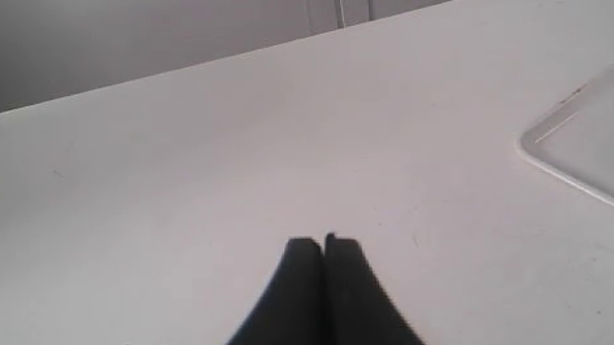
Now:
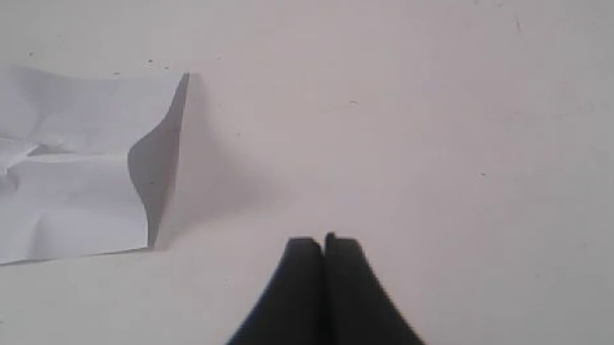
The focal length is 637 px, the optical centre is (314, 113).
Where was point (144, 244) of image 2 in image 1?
out of view
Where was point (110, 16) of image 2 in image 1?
[86, 307]
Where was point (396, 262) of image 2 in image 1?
out of view
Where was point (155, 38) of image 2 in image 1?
[127, 321]
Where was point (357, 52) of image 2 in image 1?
hidden
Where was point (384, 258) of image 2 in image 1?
out of view
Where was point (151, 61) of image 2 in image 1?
out of view
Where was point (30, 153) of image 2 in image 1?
out of view
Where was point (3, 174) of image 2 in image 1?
out of view
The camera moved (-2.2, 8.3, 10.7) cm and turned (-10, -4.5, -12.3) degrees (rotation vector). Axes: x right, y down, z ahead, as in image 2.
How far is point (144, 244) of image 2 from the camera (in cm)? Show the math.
In image 1: out of view, so can't triangulate
Estimated depth ≈ 27.2 cm
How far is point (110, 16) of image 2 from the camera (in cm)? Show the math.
In image 1: (86, 307)
Lens distortion: small
Without the rotation = (86, 307) rotated by (10, 4.5, 12.3) degrees = (124, 144)
Disparity in y = 144 − 16 = 128 px
Pixels from centre = 144 − 113 = 31 px
Depth = (focal length × move down − pixels from centre × move ahead) / disparity = (637 × 8.3 − 31 × 10.7) / 128 = (5287.1 − 331.7) / 128 = 4955.4 / 128 = 38.7 cm
